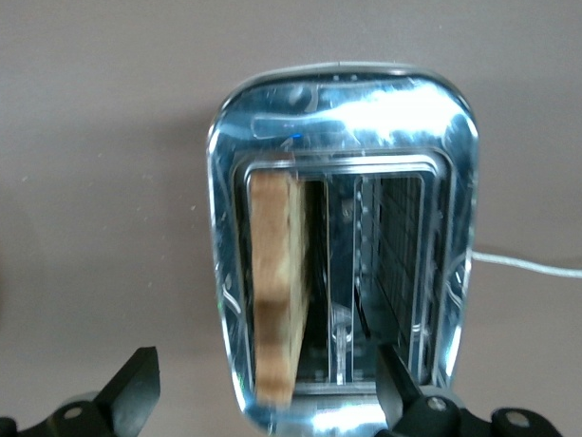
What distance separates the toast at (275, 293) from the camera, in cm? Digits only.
17.7
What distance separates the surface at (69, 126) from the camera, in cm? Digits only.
37.2
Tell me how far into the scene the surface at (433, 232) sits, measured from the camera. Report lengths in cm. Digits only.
21.0
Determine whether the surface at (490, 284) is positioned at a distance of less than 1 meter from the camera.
yes
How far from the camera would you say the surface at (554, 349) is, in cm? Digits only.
44.0
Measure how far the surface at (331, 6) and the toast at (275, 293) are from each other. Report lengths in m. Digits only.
0.279
